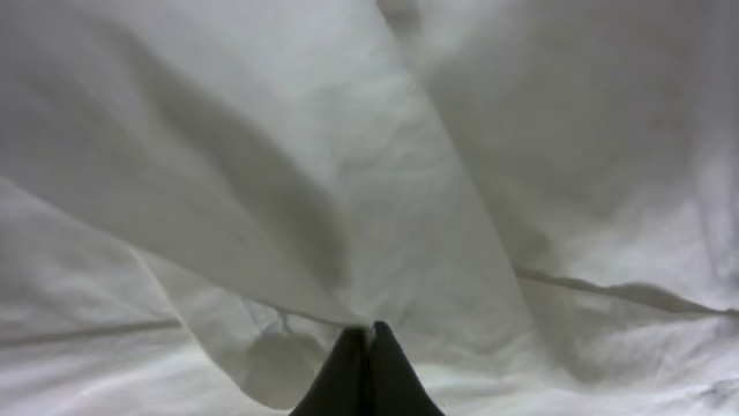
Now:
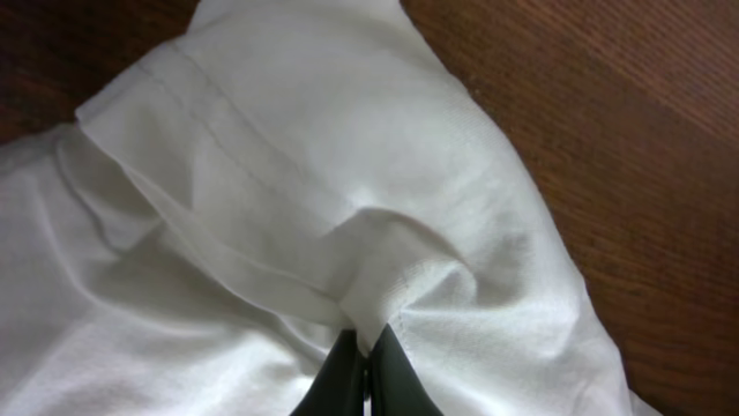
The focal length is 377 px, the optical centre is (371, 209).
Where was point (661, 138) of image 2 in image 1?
out of view
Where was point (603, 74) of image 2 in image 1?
out of view
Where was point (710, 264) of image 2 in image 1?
out of view
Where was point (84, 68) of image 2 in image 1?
out of view
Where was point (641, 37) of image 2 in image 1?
out of view
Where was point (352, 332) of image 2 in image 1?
on the gripper
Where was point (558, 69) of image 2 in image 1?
out of view
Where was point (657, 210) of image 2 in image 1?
out of view
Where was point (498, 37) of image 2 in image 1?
out of view
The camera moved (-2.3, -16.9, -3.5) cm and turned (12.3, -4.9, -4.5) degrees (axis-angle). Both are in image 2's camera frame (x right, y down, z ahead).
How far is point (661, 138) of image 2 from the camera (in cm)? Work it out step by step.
Same point in image 1: out of view, so can't triangulate
Depth by eye ≈ 13.9 cm
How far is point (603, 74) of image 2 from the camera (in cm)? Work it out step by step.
Same point in image 1: out of view, so can't triangulate
Depth by eye ≈ 12.7 cm
